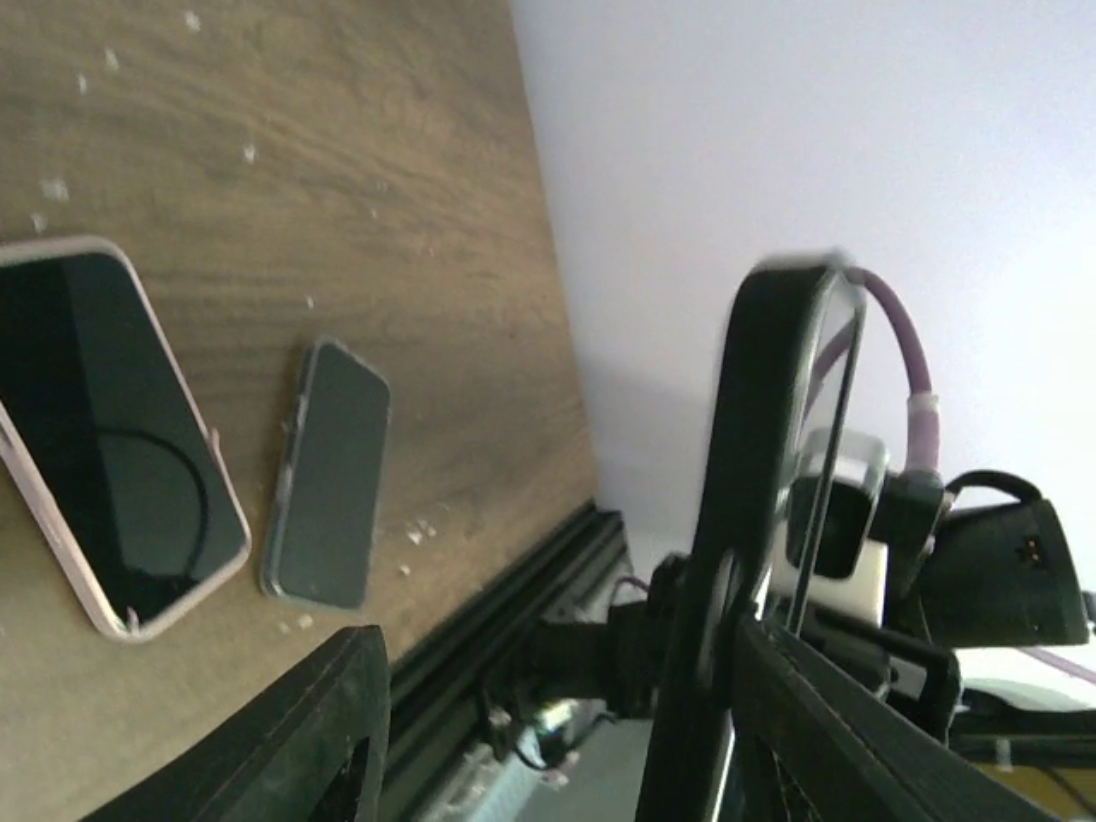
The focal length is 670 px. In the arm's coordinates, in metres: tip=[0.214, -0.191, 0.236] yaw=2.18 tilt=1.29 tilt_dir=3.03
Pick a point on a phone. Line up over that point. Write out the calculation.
Phone: at (108, 449)
Going straight down, the gripper lands: left of the picture
Offset right in the picture ~ 0.062 m
Offset up in the picture ~ 0.082 m
Picture right, in the arm's axes = (cos(yaw), sin(yaw)) = (cos(2.18), sin(2.18)) = (-0.572, 0.820)
Picture up, in the arm's axes = (-sin(yaw), cos(yaw)) = (-0.820, -0.572)
Move = offset right * picture right + offset up * picture up = 0.062 * (-0.572, 0.820) + 0.082 * (-0.820, -0.572) = (-0.103, 0.004) m
Target = tip + move = (0.214, -0.191) + (-0.103, 0.004) = (0.111, -0.187) m
Length of the move = sqrt((-0.103)**2 + 0.004**2) = 0.103 m
Already lined up (within 0.02 m)? 0.103 >= 0.02, so no
